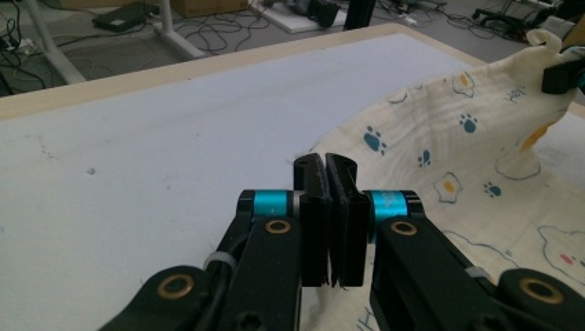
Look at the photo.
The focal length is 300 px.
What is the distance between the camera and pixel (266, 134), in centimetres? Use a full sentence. In this image, the depth of pixel (266, 134) is roughly 27.3 cm.
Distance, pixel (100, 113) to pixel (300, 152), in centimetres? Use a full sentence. The segment joining pixel (100, 113) and pixel (300, 152) has a length of 18.1 cm.
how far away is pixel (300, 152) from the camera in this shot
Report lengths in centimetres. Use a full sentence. Judging by eye, pixel (300, 152) is 26.2 cm from the camera.
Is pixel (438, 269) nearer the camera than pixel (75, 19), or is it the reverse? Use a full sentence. From the camera's viewpoint, the closer of pixel (438, 269) and pixel (75, 19) is pixel (438, 269).
